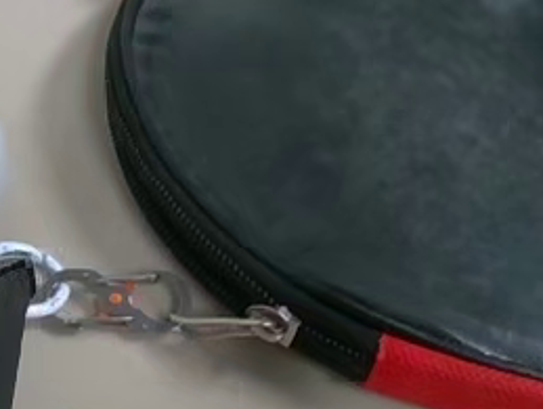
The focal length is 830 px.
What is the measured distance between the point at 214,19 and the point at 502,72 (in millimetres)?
79

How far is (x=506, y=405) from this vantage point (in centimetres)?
16.7

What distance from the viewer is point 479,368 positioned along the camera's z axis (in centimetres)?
16.6

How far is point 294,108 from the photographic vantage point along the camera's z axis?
0.668ft

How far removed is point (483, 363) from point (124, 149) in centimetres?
9.1

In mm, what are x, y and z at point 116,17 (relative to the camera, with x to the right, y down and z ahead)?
(-40, -49, 214)

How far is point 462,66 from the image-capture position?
0.737 ft

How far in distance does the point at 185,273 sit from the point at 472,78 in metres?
0.097

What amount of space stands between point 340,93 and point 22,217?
3.30 inches

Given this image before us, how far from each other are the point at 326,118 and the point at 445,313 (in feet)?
0.189

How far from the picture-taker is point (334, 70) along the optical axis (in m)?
0.214

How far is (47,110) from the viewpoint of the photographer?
0.655 feet

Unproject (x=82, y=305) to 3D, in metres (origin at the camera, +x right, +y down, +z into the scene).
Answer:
(-0.039, 0.021, 0.169)

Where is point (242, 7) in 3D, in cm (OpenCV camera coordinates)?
(-0.8, -5.2, 22.1)

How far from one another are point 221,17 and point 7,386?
0.471ft

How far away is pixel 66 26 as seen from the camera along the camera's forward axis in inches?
8.56

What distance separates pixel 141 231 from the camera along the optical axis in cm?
18.5

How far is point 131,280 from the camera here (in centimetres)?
17.5
